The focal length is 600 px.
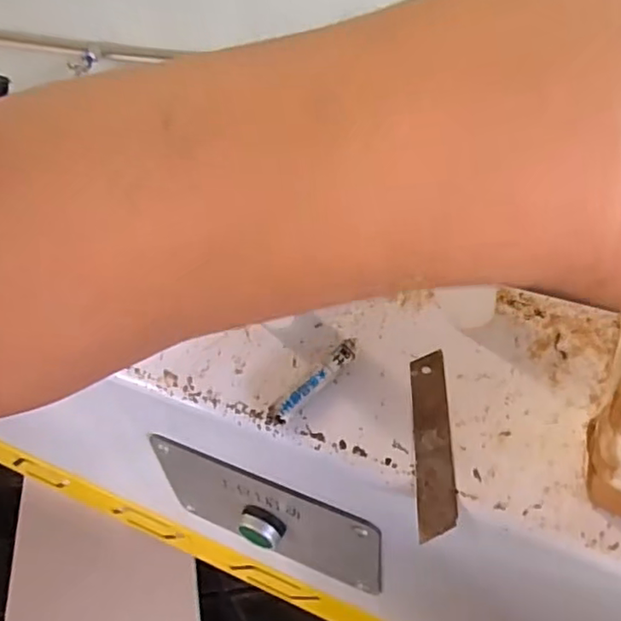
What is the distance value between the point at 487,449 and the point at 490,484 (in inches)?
0.68

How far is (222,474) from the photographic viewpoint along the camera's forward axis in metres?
0.352

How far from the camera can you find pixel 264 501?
352 mm

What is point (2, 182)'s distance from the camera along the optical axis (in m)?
0.191

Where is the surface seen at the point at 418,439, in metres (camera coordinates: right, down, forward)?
(0.052, 0.062, 0.288)

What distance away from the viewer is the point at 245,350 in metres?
0.334

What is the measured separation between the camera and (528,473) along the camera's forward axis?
0.272 metres

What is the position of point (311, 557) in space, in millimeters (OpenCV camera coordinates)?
(1, 153, 373)

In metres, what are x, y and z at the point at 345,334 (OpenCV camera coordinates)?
(0.020, 0.014, 0.337)

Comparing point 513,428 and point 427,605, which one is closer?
point 513,428

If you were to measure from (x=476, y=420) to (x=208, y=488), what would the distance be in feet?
0.570

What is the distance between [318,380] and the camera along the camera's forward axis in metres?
0.304

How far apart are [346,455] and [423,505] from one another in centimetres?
4.3

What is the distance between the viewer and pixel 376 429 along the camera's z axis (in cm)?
29.4

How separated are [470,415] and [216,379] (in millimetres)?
133

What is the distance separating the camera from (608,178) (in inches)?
3.31

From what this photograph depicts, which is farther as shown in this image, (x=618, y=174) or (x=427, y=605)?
(x=427, y=605)

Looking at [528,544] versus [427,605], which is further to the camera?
[427,605]

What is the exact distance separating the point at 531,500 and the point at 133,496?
0.351m

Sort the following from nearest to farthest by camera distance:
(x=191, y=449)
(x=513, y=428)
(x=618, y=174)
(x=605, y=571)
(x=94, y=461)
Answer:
1. (x=618, y=174)
2. (x=605, y=571)
3. (x=513, y=428)
4. (x=191, y=449)
5. (x=94, y=461)

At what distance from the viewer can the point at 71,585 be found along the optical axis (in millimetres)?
734

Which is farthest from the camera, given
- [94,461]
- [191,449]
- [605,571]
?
[94,461]

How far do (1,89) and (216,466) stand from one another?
1.011ft
